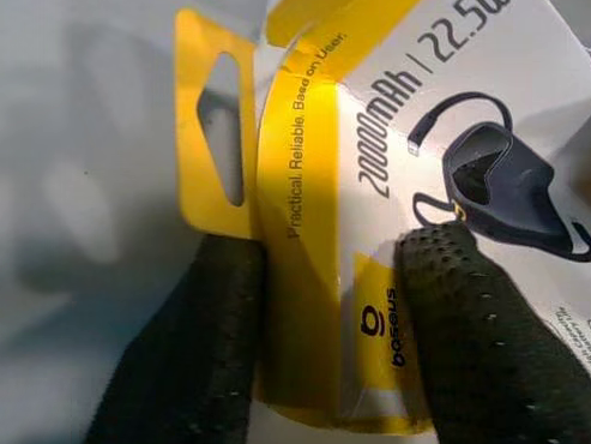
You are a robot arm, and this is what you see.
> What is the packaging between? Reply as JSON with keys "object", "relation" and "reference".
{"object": "packaging", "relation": "between", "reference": "two black gripper fingers"}
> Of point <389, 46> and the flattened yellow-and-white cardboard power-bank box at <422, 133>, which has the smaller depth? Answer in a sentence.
Point <389, 46> is closer to the camera.
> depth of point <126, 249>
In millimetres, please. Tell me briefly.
Roughly 102 millimetres from the viewpoint.
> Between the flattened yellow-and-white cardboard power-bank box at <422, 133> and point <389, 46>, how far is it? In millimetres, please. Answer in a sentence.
My estimate is 30 millimetres.
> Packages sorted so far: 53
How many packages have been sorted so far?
So far, 53 packages have been sorted.
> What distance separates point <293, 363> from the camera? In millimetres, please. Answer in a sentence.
I'd say 88 millimetres.
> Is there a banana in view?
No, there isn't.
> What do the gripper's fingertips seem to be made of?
Textured black rubber or plastic
